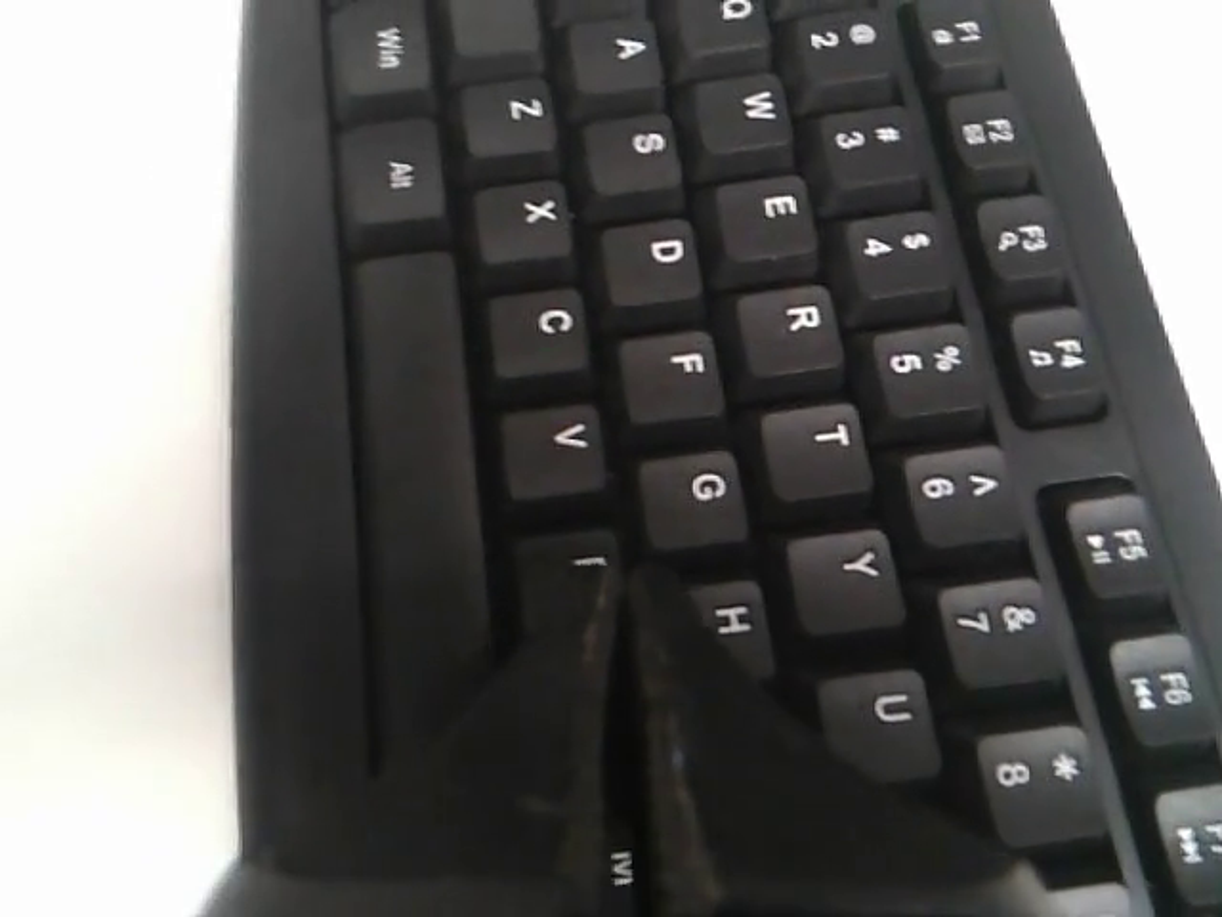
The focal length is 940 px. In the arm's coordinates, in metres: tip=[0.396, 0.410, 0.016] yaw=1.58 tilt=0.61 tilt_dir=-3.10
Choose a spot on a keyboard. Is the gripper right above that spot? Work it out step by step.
Keyboard: pixel (766, 209)
Spot straight below the gripper: (621, 681)
Offset right in the picture ~ 0.022 m
Offset up in the picture ~ 0.073 m
Picture right, in the arm's axes = (cos(yaw), sin(yaw)) = (cos(1.58), sin(1.58)) = (-0.009, 1.000)
Picture up, in the arm's axes = (-sin(yaw), cos(yaw)) = (-1.000, -0.009)
Move = offset right * picture right + offset up * picture up = 0.022 * (-0.009, 1.000) + 0.073 * (-1.000, -0.009) = (-0.073, 0.021) m
Goal = tip + move = (0.396, 0.410) + (-0.073, 0.021) = (0.323, 0.431) m
Distance to move = sqrt((-0.073)**2 + 0.021**2) = 0.076 m
Lined up (within 0.02 m)? 0.076 >= 0.02, so no
